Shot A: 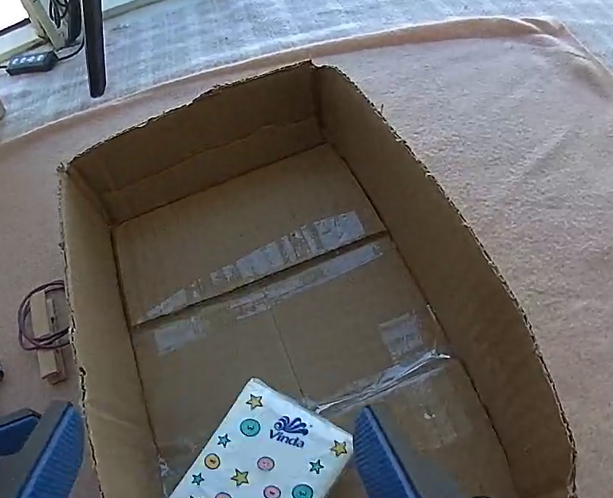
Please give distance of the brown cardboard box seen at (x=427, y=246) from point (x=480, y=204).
About 7.3 centimeters apart.
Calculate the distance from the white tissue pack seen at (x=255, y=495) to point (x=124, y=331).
Looks like 12.4 centimeters.
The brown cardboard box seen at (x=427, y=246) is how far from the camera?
That's 23.8 centimeters.
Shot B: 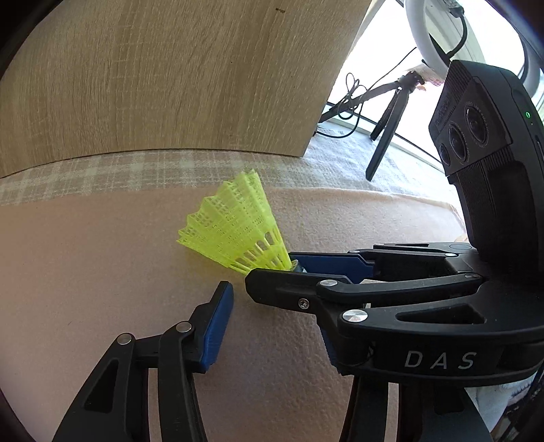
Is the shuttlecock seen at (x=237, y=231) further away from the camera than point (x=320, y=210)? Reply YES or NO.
NO.
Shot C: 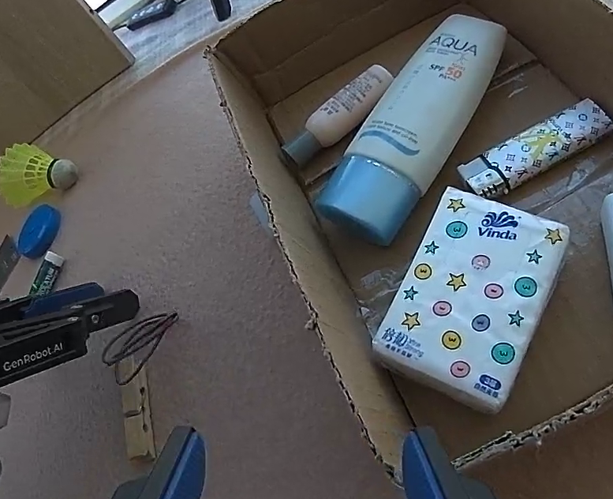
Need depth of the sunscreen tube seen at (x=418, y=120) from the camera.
Estimated at 21.8 centimeters.
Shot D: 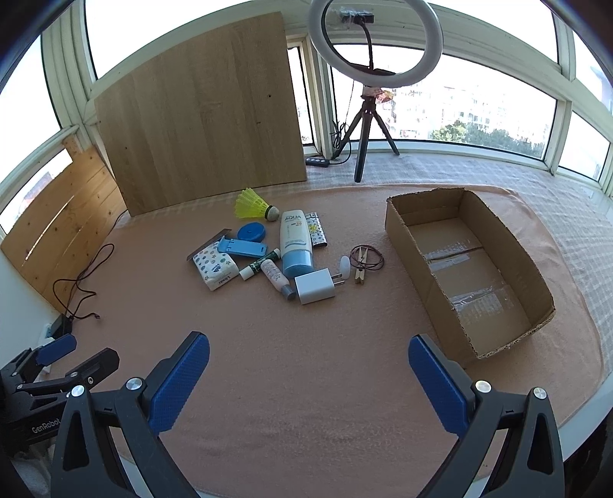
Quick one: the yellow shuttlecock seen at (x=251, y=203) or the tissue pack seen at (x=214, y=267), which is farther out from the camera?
The yellow shuttlecock, I'd say.
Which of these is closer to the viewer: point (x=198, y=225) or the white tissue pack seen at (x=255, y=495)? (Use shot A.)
It looks like the white tissue pack seen at (x=255, y=495) is nearer.
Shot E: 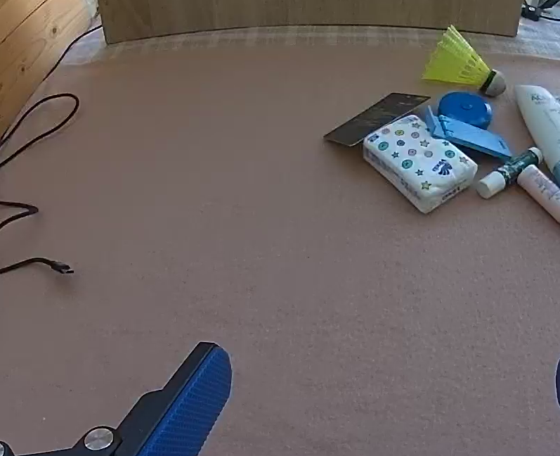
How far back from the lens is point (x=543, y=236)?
Roughly 28.1 centimeters.
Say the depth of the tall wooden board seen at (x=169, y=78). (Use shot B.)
Its depth is about 11.7 centimeters.
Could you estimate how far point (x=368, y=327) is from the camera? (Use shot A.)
Its depth is about 24.8 centimeters.
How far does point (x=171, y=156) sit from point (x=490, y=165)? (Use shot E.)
Around 28.1 centimeters, point to point.
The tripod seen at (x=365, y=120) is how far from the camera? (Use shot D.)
Depth: 42.1 centimeters.
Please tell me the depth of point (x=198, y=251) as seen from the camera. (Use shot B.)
12.2 centimeters.
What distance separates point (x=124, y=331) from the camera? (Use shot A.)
That's 25.4 centimeters.
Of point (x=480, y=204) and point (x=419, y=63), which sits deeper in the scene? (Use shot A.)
Point (x=419, y=63) is deeper.
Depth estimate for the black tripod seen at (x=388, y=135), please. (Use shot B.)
The camera is 24.6 centimeters from the black tripod seen at (x=388, y=135).
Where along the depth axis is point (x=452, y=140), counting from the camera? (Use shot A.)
About 31.7 centimeters.
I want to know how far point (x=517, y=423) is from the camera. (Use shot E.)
Maybe 21.2 centimeters.
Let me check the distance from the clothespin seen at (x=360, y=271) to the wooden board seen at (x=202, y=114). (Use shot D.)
45.2 centimeters
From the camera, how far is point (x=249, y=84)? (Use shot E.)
Somewhere near 43.2 centimeters.
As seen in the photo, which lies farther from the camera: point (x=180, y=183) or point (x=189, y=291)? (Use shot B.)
Point (x=180, y=183), I'd say.
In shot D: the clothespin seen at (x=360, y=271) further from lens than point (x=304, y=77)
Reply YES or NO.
NO.
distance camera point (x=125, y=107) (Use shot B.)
11.7 centimeters, roughly.
